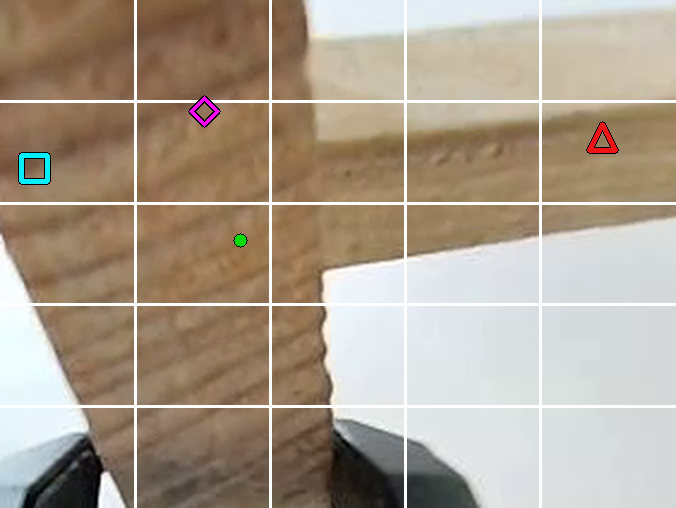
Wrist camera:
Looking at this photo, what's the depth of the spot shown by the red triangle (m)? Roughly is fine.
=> 0.10 m
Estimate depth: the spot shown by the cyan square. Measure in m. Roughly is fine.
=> 0.06 m
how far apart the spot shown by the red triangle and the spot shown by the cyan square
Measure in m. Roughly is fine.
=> 0.07 m
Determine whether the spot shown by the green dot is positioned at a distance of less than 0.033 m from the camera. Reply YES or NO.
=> NO
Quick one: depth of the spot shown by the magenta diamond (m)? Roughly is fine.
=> 0.07 m
